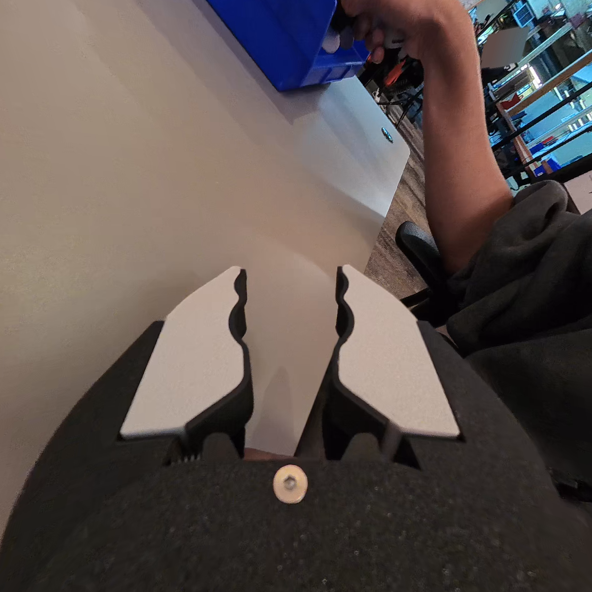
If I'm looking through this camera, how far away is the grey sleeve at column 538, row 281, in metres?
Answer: ~0.277 m.
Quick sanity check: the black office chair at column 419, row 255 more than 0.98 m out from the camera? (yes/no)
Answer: No.
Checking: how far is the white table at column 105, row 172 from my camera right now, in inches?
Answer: ~6.5 in.
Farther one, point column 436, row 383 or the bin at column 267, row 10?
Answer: The bin at column 267, row 10.
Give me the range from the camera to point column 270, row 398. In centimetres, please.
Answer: ~18.0 cm.
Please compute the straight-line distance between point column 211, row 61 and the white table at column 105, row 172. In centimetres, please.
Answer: ~19.4 cm.
